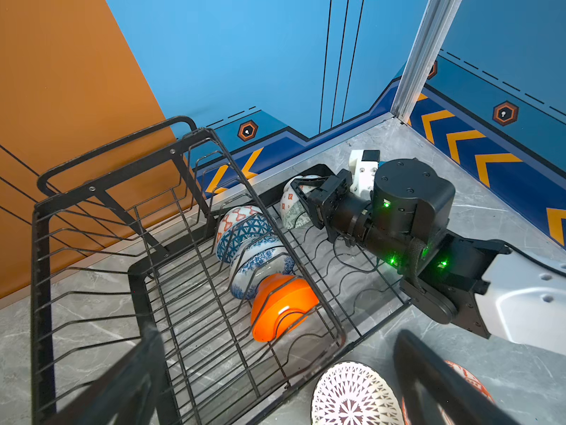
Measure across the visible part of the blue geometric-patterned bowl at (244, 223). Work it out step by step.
True span ≈ 9.2 cm
Edges: (214, 247), (261, 212)
Span in pixels = √((261 − 214)² + (247 − 212)²) = 59 px
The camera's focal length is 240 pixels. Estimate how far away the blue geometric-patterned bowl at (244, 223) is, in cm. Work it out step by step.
Distance from the camera = focal length × true span / span in pixels = 240 × 9.2 / 59 = 37.4 cm
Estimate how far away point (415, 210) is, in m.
0.22
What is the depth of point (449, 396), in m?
0.07
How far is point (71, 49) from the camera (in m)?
0.29
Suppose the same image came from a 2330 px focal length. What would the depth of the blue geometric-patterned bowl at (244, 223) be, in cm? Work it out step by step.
Distance from the camera = focal length × true span / span in pixels = 2330 × 9.2 / 59 = 363.3 cm
